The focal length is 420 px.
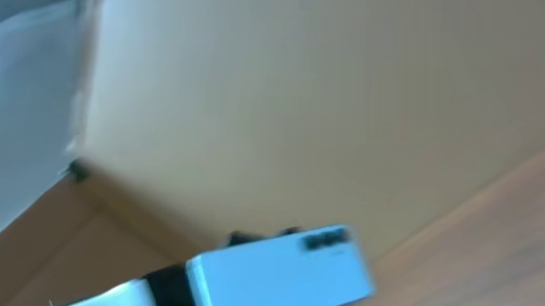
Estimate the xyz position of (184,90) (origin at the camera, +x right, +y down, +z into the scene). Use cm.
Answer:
(-13.8, -9.8, 67.3)

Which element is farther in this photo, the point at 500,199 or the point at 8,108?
the point at 8,108

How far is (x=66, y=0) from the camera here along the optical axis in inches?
124.30

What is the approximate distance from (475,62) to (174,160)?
0.534m

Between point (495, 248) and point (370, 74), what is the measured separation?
24.4 centimetres

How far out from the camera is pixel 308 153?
2.113 feet

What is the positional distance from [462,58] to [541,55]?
7.3 cm

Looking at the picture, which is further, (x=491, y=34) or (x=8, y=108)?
(x=8, y=108)

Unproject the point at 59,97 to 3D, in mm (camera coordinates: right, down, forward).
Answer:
(-1680, -431, 3328)

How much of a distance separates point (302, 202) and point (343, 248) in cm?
34.1

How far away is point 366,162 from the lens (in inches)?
23.84

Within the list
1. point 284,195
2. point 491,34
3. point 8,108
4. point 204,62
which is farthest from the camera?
point 8,108

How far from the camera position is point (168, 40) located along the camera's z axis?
624 mm

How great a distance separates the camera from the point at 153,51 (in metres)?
0.649

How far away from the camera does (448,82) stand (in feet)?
1.586

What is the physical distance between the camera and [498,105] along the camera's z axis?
1.554 feet

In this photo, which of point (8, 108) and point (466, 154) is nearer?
point (466, 154)

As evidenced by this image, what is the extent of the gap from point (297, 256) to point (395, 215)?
0.332 metres

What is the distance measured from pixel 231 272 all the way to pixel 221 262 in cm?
1.2

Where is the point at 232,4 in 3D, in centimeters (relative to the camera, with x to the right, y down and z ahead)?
(-5.0, -18.6, 54.2)

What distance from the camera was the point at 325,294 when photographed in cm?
34.9

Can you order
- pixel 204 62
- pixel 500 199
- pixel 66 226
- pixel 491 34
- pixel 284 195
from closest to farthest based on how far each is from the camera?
pixel 491 34 < pixel 500 199 < pixel 204 62 < pixel 284 195 < pixel 66 226

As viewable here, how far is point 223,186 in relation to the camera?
2.549 feet
